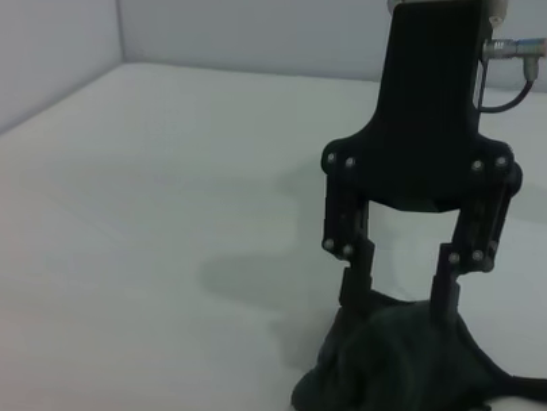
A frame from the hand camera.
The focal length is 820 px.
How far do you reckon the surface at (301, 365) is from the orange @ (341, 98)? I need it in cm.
not found

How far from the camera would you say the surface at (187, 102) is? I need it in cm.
approx. 80.2 cm

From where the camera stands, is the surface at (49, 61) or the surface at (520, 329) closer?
the surface at (520, 329)

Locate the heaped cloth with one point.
(405, 369)

